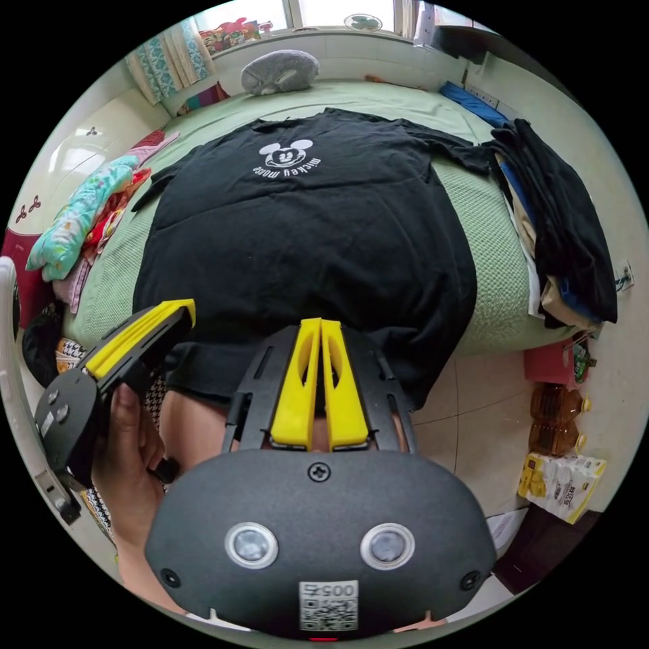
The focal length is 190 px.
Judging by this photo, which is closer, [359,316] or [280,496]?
[280,496]

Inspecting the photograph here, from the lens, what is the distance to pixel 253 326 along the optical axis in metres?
0.19

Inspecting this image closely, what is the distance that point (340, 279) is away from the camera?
0.18m

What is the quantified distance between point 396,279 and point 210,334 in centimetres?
21.4

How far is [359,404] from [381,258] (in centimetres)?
15.7

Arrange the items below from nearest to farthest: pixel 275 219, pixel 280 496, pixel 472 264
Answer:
1. pixel 280 496
2. pixel 472 264
3. pixel 275 219

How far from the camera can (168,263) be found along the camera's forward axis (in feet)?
0.70

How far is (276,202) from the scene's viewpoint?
215 millimetres

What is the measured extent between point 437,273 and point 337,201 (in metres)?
0.15

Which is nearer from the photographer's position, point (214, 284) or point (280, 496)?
point (280, 496)

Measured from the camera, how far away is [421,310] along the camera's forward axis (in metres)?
0.18

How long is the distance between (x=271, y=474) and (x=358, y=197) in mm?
267

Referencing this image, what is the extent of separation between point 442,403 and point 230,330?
0.67 meters

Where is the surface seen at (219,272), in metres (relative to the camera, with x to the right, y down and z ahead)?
(-0.128, -0.067, 0.200)

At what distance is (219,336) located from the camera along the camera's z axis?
0.20 m

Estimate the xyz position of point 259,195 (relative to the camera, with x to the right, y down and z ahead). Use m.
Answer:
(-0.096, -0.190, 0.222)

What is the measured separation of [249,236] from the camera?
205mm

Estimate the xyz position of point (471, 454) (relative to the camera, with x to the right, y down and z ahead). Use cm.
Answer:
(55.4, 47.8, 49.1)

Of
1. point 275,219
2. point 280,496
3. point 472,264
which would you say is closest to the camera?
point 280,496

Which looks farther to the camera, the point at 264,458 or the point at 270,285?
the point at 270,285

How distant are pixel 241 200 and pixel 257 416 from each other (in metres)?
0.29

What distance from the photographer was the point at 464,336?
19.8cm

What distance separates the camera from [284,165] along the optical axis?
231 millimetres
